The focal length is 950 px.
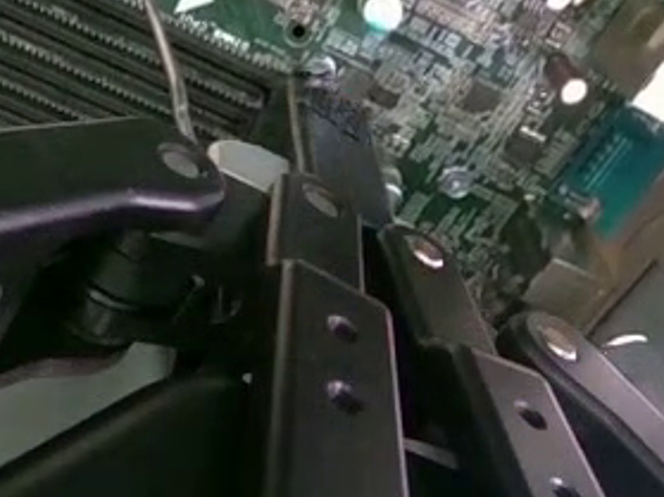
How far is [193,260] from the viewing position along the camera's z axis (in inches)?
4.48

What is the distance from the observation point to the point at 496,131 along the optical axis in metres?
0.22

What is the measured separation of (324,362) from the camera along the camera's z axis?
0.09m

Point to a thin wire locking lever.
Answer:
(158, 24)

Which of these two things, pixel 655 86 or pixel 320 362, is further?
pixel 655 86

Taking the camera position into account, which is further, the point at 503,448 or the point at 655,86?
the point at 655,86

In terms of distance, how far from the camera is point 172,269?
0.11m

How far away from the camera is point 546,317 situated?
0.431ft

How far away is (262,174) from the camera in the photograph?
0.13m

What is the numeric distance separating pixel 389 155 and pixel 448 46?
29 millimetres

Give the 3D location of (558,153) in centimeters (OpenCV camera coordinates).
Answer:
(5.1, -2.2, 22.1)

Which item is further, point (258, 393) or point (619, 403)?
point (619, 403)

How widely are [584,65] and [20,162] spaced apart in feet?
0.47

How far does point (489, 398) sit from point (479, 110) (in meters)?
0.12

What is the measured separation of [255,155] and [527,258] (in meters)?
0.10

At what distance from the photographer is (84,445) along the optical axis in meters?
0.08

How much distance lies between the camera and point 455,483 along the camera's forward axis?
94 mm

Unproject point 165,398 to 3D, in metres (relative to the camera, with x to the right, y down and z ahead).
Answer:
(-0.015, 0.014, 0.086)
